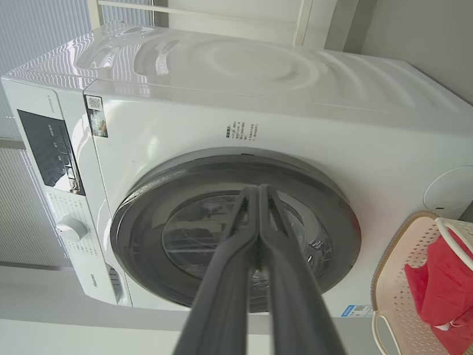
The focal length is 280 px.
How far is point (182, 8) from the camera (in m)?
1.15
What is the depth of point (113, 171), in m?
0.47
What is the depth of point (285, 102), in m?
0.45
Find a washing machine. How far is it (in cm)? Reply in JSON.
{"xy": [169, 116], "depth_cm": 41.6}
